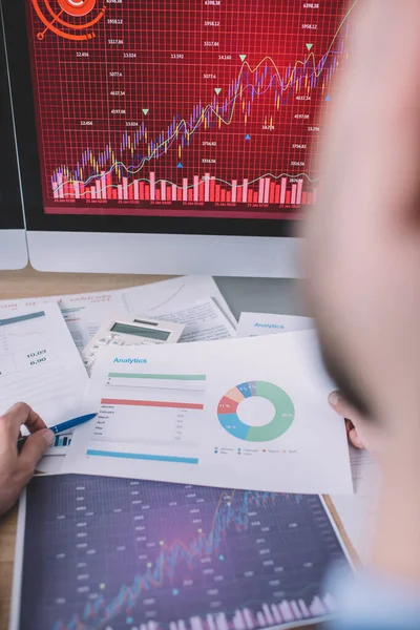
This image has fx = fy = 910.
the printed document at 214,417 depth value = 102.7 cm
range to the spot at pixel 114,44 = 113.3 cm
nearer of the monitor stand at 261,295 and the blue pen at 61,427 = The blue pen
which nearer the spot at pixel 341,236 vs the spot at pixel 194,38 = The spot at pixel 341,236
distance the spot at pixel 341,236 to the monitor stand at 261,295 = 72.6 cm
the spot at pixel 53,385 z distance from camera = 109.2 cm
